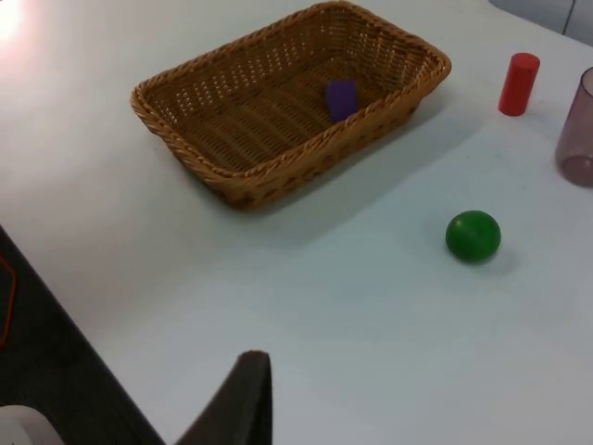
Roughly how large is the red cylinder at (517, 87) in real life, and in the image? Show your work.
Physical size ≈ 6.5 cm
Edge pixels: (510, 115), (527, 53)
Size in pixels = √((527 - 510)² + (115 - 53)²) = 64 px
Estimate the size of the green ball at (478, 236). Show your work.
Physical size ≈ 4.4 cm
Edge pixels: (446, 236), (500, 236)
Size in pixels = 500 - 446 = 54 px
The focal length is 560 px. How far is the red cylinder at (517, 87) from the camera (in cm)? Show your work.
Depth = focal length × physical size / size in pixels = 560 × 6.5 / 64 = 56.9 cm
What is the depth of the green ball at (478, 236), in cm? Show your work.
Depth = focal length × physical size / size in pixels = 560 × 4.4 / 54 = 45.6 cm
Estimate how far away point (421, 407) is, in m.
0.41
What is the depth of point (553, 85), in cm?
66.1
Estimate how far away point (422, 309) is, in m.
0.46
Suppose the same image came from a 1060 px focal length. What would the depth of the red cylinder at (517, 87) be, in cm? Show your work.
Depth = focal length × physical size / size in pixels = 1060 × 6.5 / 64 = 107.7 cm
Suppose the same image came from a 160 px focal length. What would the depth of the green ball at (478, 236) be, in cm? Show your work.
Depth = focal length × physical size / size in pixels = 160 × 4.4 / 54 = 13.0 cm
